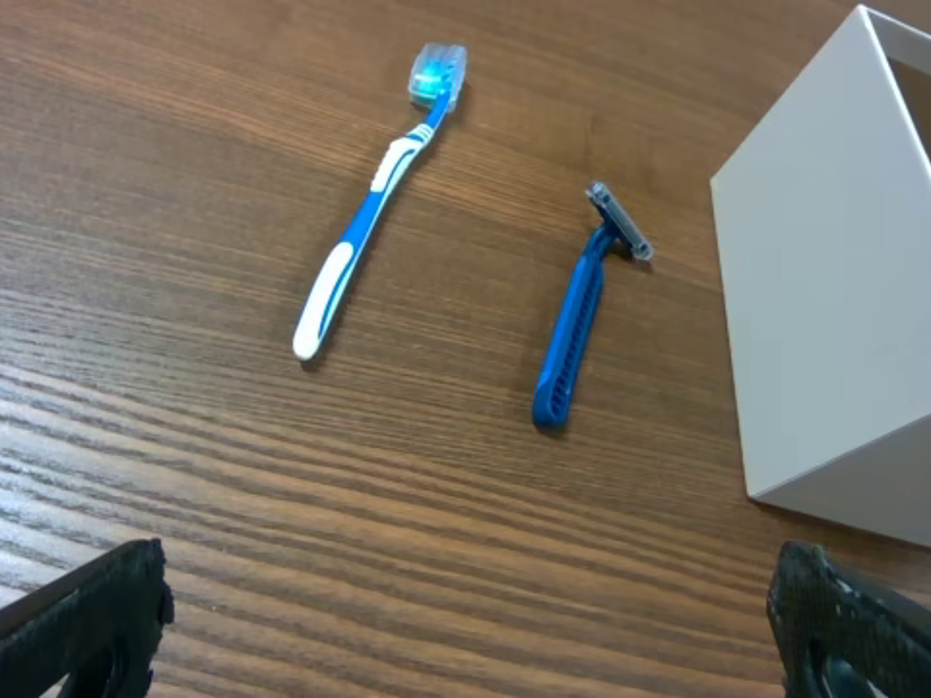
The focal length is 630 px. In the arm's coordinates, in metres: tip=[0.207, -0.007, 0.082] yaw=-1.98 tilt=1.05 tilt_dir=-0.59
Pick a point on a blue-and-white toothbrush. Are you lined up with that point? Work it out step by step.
Blue-and-white toothbrush: at (439, 68)
Where the gripper would land if lowered straight down: (361, 651)
Gap right in the image: about 0.010 m
Gap up in the image: about 0.253 m
Image right, in the arm's axes = (cos(yaw), sin(yaw)) = (cos(-1.98), sin(-1.98)) = (-0.398, -0.917)
Image up, in the arm's axes = (-sin(yaw), cos(yaw)) = (0.917, -0.398)
Move = gap right * image right + gap up * image up = 0.010 * (-0.398, -0.917) + 0.253 * (0.917, -0.398) = (0.228, -0.110) m
Target = tip + move = (0.207, -0.007) + (0.228, -0.110) = (0.435, -0.117) m
Distance to move = sqrt(0.228^2 + (-0.110)^2) = 0.253 m
Lined up (within 0.02 m)? 0.253 >= 0.02, so no
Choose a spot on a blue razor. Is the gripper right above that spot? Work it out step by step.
Blue razor: at (559, 375)
Where the gripper would land if lowered straight down: (361, 651)
Gap right in the image: about 0.062 m
Gap up in the image: about 0.093 m
Image right, in the arm's axes = (cos(yaw), sin(yaw)) = (cos(-1.98), sin(-1.98)) = (-0.398, -0.917)
Image up, in the arm's axes = (-sin(yaw), cos(yaw)) = (0.917, -0.398)
Move = gap right * image right + gap up * image up = 0.062 * (-0.398, -0.917) + 0.093 * (0.917, -0.398) = (0.061, -0.094) m
Target = tip + move = (0.207, -0.007) + (0.061, -0.094) = (0.268, -0.101) m
Distance to move = sqrt(0.061^2 + (-0.094)^2) = 0.112 m
Lined up (within 0.02 m)? 0.112 >= 0.02, so no
